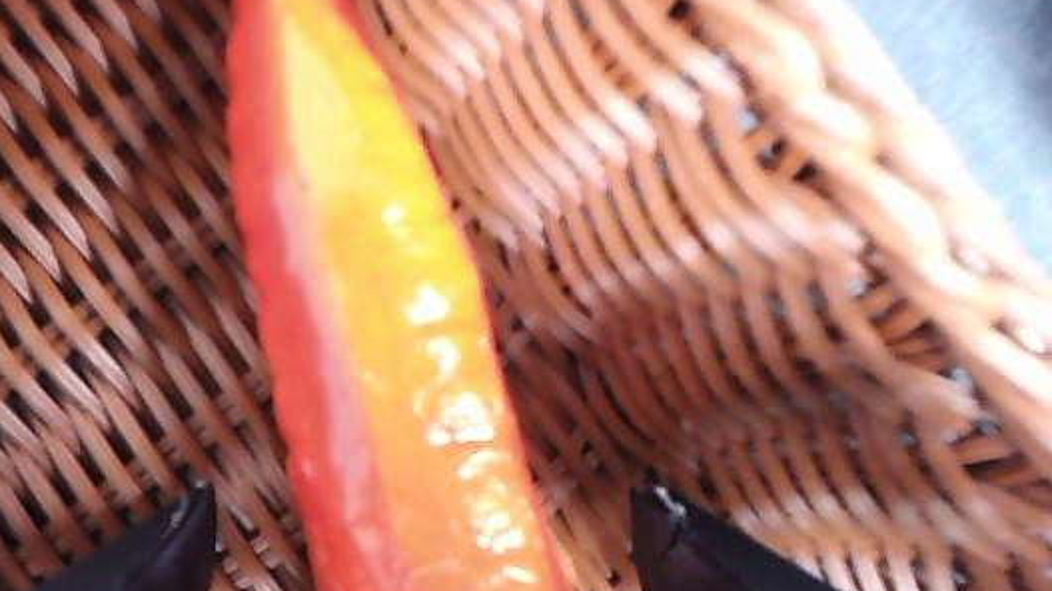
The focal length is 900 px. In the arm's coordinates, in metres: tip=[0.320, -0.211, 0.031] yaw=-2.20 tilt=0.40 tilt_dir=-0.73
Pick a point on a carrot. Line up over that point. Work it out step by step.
Carrot: at (392, 448)
Going straight down, the gripper lands at: (424, 497)
Error right in the picture ≈ -0.005 m
Error up in the picture ≈ 0.011 m
Picture right, in the arm's axes = (cos(yaw), sin(yaw)) = (cos(-2.20), sin(-2.20)) = (-0.589, -0.808)
Picture up, in the arm's axes = (-sin(yaw), cos(yaw)) = (0.808, -0.589)
Move = error right · picture right + error up · picture up = -0.005 · (-0.589, -0.808) + 0.011 · (0.808, -0.589) = (0.012, -0.002) m
Target = tip + move = (0.320, -0.211) + (0.012, -0.002) = (0.332, -0.213) m
Length of the move = √(0.012² + (-0.002)²) = 0.012 m
Already lined up (within 0.02 m)? 0.012 < 0.02, so yes
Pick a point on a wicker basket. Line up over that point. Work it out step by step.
Wicker basket: at (773, 248)
Going straight down, the gripper lands at: (424, 497)
Error right in the picture ≈ 0.040 m
Error up in the picture ≈ 0.035 m
Picture right, in the arm's axes = (cos(yaw), sin(yaw)) = (cos(-2.20), sin(-2.20)) = (-0.589, -0.808)
Picture up, in the arm's axes = (-sin(yaw), cos(yaw)) = (0.808, -0.589)
Move = error right · picture right + error up · picture up = 0.040 · (-0.589, -0.808) + 0.035 · (0.808, -0.589) = (0.005, -0.053) m
Target = tip + move = (0.320, -0.211) + (0.005, -0.053) = (0.325, -0.264) m
Length of the move = √(0.005² + (-0.053)²) = 0.053 m
Already lined up (within 0.02 m)? 0.053 ≥ 0.02, so no
